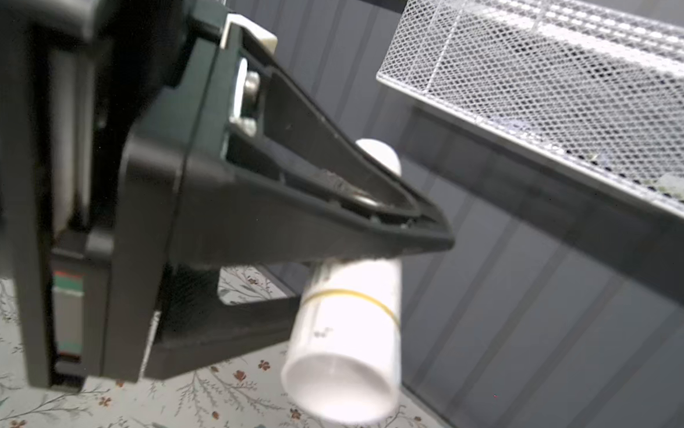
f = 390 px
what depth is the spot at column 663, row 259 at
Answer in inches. It's about 17.5 inches away.
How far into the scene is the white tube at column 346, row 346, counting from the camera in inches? 3.1 inches from the camera.
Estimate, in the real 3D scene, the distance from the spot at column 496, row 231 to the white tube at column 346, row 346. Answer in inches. That's roughly 18.9 inches.
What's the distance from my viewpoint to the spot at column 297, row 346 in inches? 3.2 inches from the camera.
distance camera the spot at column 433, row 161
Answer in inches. The camera is 21.8 inches from the spot at column 433, row 161.
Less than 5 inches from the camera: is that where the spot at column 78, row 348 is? yep
